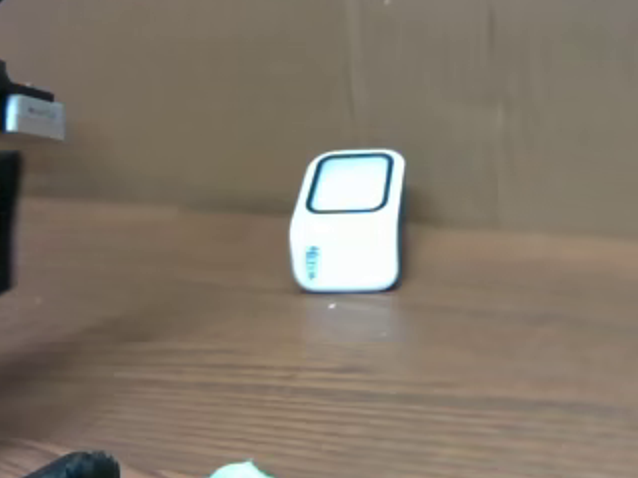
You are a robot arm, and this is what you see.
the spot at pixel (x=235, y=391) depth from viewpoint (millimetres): 448
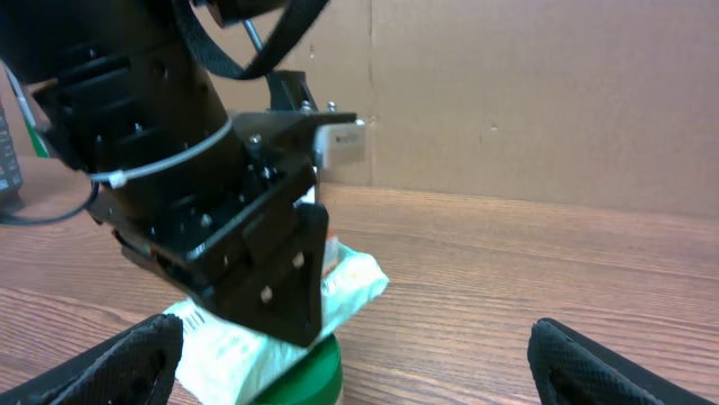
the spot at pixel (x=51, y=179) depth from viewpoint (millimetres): 729
